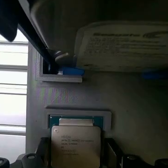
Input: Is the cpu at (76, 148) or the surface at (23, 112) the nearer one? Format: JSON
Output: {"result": "cpu at (76, 148)"}
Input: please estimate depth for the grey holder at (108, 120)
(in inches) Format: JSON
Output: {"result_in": 6.0}
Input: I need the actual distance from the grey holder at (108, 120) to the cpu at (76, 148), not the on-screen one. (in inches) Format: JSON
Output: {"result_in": 1.4}
